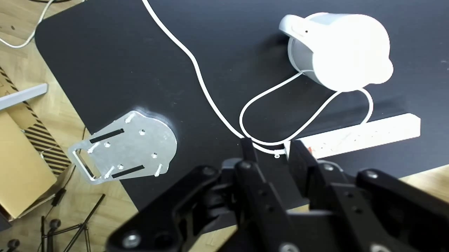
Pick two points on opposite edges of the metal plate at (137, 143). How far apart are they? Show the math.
True span ≈ 16.5 cm
Edge pixels: (109, 124), (140, 177)
Apparent span = √((140 - 109)² + (177 - 124)²) = 61 px
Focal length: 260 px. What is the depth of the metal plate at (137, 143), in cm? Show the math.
Distance = focal length · true span / apparent span = 260 · 16.5 / 61 = 70.3 cm
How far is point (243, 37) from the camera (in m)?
0.58
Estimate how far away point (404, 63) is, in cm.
60.2
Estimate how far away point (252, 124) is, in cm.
66.0
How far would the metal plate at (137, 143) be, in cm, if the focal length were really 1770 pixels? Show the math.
Distance = focal length · true span / apparent span = 1770 · 16.5 / 61 = 478.8 cm
